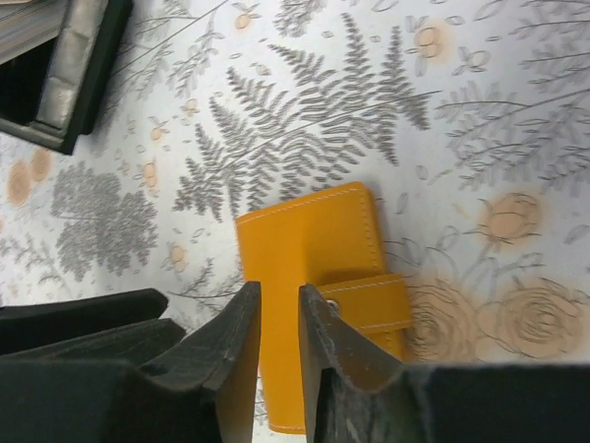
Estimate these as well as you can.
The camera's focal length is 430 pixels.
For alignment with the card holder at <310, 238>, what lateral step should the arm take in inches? right: 0.5 in
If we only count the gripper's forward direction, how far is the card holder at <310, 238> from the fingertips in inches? 1.6 in
